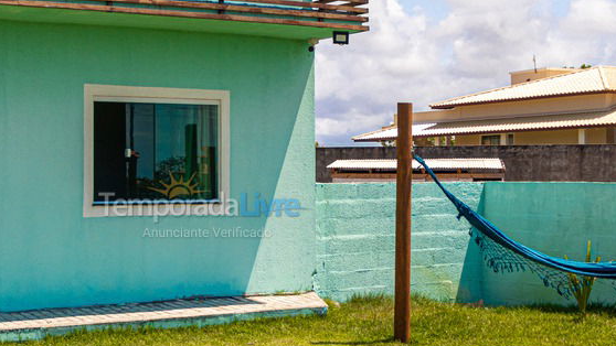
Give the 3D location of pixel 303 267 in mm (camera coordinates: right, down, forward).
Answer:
(-63, 959, 9549)

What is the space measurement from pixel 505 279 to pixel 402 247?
3199mm

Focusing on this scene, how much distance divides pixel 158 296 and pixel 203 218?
88cm

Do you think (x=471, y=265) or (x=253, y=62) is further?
(x=471, y=265)

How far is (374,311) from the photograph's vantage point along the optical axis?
924cm

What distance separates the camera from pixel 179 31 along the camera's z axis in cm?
881

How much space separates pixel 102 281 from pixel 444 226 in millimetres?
4065

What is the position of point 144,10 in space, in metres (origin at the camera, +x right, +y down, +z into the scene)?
(-1.42, -1.42, 7.94)

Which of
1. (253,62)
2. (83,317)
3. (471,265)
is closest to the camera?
(83,317)

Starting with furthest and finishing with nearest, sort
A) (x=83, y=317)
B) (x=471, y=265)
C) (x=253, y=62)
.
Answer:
(x=471, y=265), (x=253, y=62), (x=83, y=317)

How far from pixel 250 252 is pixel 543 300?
3295 millimetres

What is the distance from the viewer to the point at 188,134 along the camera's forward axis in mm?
8966

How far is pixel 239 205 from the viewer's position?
9218mm

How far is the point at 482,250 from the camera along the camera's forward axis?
1073 cm

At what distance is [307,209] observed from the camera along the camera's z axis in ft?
31.3

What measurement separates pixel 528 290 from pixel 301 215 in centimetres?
277

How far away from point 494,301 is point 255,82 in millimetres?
3896

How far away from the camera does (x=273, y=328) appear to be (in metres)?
8.08

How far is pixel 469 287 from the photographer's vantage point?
430 inches

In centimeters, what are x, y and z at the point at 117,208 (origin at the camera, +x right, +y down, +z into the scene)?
(-178, 34, 857)

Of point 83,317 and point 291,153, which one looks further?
point 291,153

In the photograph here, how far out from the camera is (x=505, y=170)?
21.0 meters

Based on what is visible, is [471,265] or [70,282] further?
[471,265]
